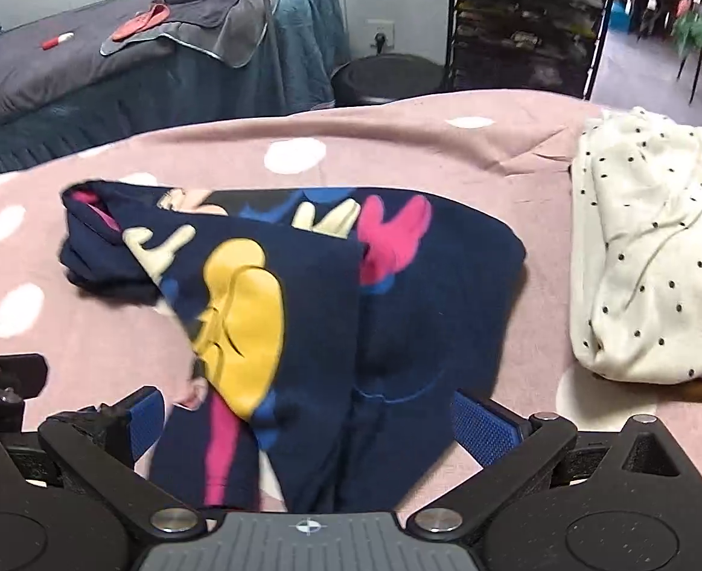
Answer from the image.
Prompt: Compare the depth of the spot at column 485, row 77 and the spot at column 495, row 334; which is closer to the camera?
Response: spot at column 495, row 334

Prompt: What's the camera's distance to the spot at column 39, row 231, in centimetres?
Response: 45.7

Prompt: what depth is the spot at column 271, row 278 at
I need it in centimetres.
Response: 29.8

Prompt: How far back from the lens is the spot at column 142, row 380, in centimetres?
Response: 32.9

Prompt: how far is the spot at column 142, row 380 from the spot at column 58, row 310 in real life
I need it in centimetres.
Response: 14.2

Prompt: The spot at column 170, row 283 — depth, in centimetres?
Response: 34.0

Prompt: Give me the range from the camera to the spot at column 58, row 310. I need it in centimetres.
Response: 38.0

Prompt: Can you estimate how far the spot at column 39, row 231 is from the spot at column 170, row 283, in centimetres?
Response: 26.9

